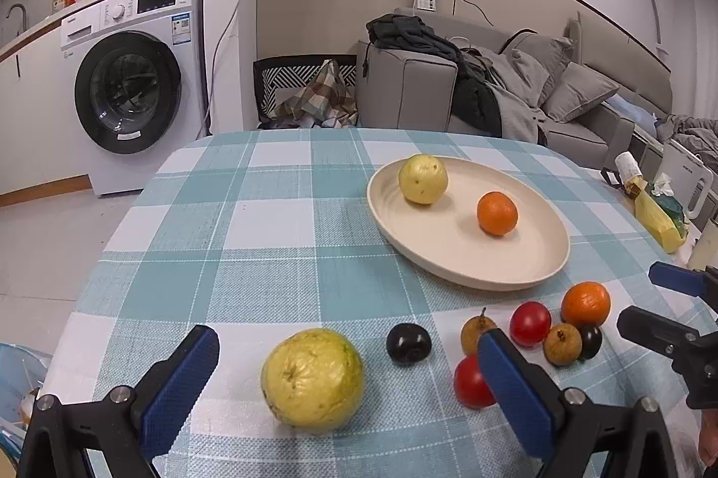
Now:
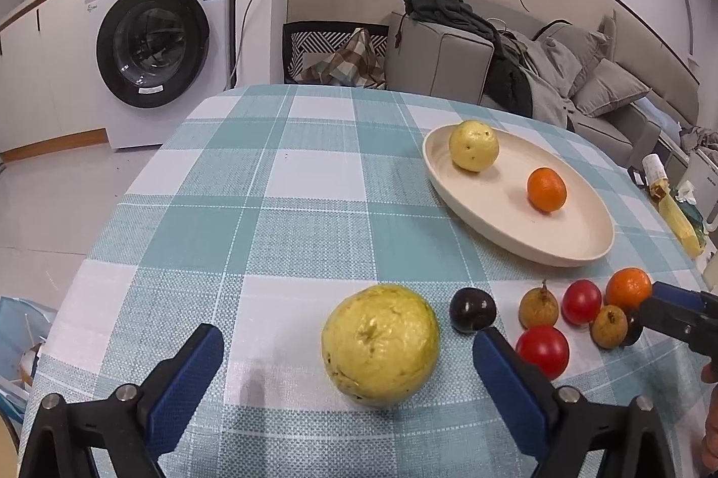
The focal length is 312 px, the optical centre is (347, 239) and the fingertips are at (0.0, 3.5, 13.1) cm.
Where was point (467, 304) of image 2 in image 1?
[401, 339]
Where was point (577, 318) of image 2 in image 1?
[526, 340]
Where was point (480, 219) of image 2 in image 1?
[418, 255]
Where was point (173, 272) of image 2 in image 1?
[147, 322]
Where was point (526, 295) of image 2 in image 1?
[466, 324]
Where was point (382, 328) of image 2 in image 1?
[301, 368]
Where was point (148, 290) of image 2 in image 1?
[126, 338]
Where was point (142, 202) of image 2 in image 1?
[118, 258]
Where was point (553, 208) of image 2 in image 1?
[504, 231]
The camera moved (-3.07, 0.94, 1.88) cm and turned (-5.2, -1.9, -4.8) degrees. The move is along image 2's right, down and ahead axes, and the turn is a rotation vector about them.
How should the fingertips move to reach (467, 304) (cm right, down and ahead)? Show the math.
Same point in image 1: (401, 339)
Lens distortion: too large to triangulate
Depth ≈ 14.7 cm
Right of the camera ≈ 6.1 cm
Down from the camera ≈ 3.3 cm
Offset = (right, down, depth) − fingertips = (6.1, 3.3, 14.7) − (0.0, 3.5, 13.1) = (6.1, -0.2, 1.6) cm
Between the fingers? no
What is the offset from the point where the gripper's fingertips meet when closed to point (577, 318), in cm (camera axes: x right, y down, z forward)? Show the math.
Same point in image 1: (526, 340)
Lens distortion: too large to triangulate
Depth ≈ 15.1 cm
Right of the camera ≈ 14.5 cm
Down from the camera ≈ 5.0 cm
Offset = (right, down, depth) − fingertips = (14.5, 5.0, 15.1) − (0.0, 3.5, 13.1) = (14.5, 1.5, 2.0) cm
Between the fingers? no
